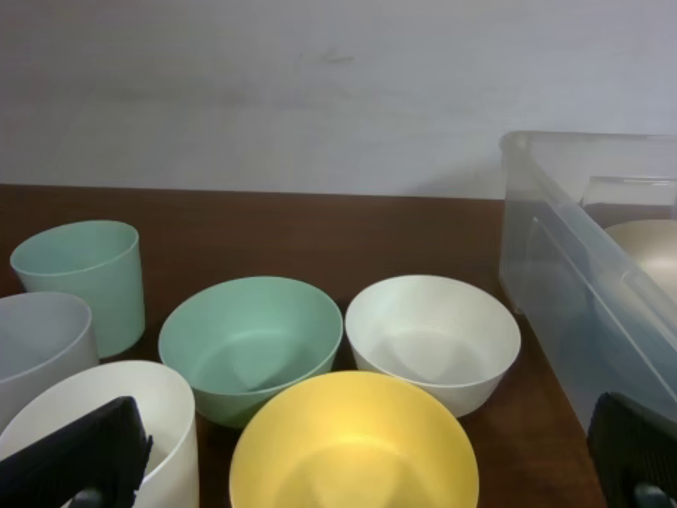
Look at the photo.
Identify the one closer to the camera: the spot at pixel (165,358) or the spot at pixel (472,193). The spot at pixel (165,358), by the look of it.
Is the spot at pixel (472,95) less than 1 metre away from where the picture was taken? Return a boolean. True
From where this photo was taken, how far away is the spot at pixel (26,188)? Around 0.638 metres.
